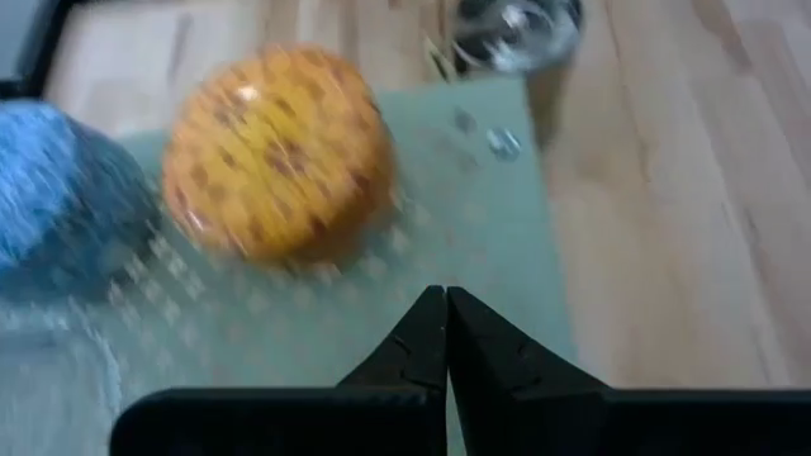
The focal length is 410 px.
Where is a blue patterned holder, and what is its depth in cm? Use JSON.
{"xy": [77, 203], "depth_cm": 11.7}
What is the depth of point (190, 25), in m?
0.41
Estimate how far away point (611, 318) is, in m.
0.26
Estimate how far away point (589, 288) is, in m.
0.26
